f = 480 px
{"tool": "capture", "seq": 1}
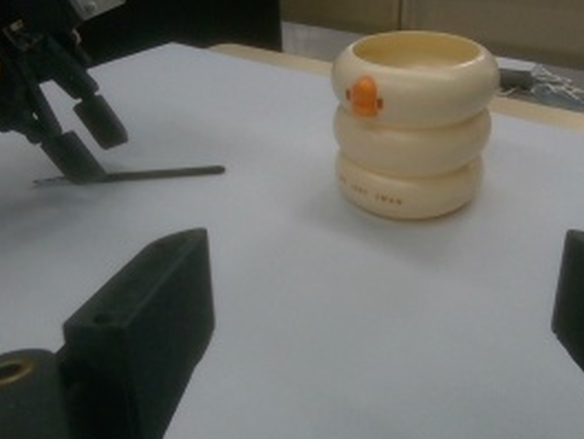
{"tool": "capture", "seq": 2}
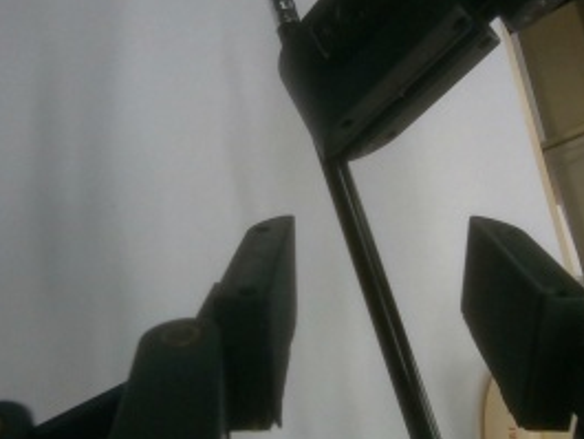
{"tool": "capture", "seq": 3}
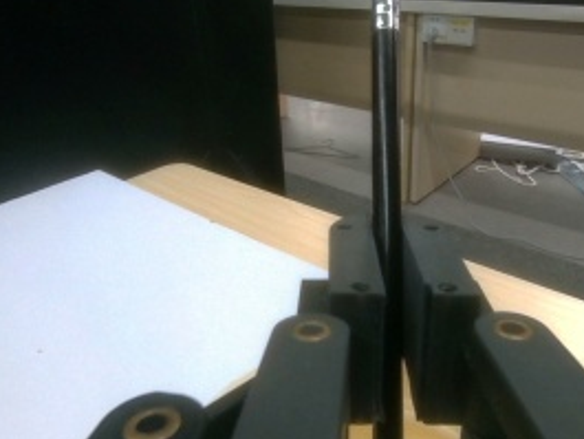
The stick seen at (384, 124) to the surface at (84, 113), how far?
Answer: ~89.9 centimeters
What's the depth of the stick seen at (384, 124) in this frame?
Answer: ~10.7 centimeters
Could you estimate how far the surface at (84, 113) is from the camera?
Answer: ~89.9 centimeters
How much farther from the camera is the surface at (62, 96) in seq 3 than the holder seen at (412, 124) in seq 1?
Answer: 59.2 centimeters
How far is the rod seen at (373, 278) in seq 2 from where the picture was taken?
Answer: ~9.7 centimeters
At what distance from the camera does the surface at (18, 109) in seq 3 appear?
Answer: ~80.2 centimeters
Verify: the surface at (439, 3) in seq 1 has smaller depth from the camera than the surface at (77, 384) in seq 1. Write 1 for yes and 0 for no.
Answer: 0
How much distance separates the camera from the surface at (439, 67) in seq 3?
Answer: ~130.2 centimeters
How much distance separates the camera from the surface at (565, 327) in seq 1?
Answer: ~9.6 centimeters
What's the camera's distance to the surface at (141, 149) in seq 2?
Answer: ~15.9 centimeters
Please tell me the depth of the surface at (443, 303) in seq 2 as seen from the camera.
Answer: ~25.8 centimeters
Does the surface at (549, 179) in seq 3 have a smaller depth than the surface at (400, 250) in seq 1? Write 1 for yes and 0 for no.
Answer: 0
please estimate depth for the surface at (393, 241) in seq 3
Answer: ~9.8 centimeters
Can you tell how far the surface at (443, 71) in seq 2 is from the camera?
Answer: ~8.6 centimeters
